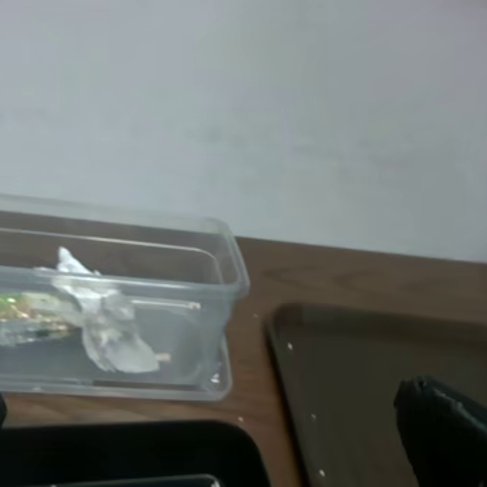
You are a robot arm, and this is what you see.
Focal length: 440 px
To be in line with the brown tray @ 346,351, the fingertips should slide 14.7 centimetres right.
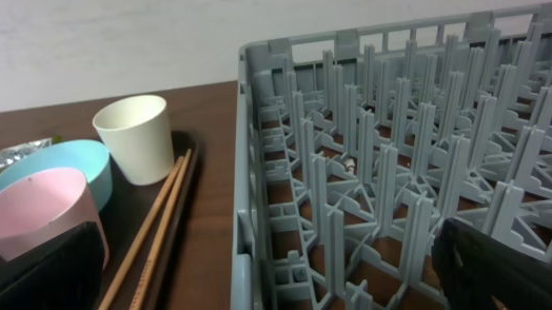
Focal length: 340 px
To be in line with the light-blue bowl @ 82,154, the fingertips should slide 20.7 centimetres left.
